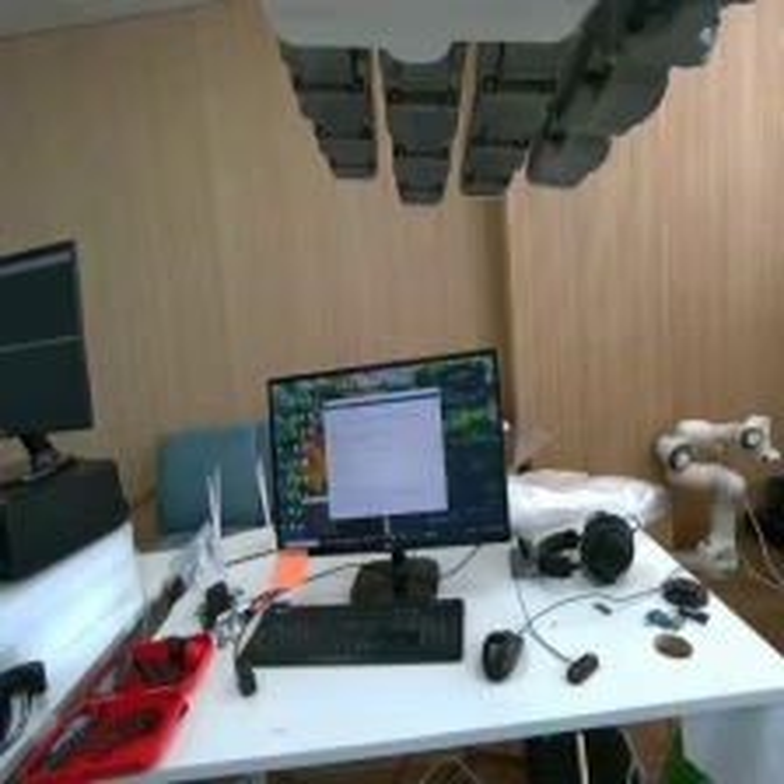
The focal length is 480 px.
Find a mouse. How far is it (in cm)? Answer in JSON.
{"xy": [502, 652], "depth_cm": 83.5}
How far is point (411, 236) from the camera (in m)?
2.74
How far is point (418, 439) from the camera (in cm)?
110.1
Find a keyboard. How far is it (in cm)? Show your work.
Location: (400, 631)
Edge pixels: (253, 638), (459, 630)
Span in the image = √((459 - 253)² + (638 - 630)²) = 206 px
Real span ≈ 43.2 cm
Distance = focal length · real span / span in the image = 480 · 43.2 / 206 = 100.7 cm
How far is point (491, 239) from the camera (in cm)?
273.3
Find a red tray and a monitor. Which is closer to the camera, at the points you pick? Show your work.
Red tray: at (141, 754), depth ≈ 74.8 cm
Monitor: at (397, 460), depth ≈ 110.8 cm
Comparison: 74.8 < 110.8
Closer: red tray
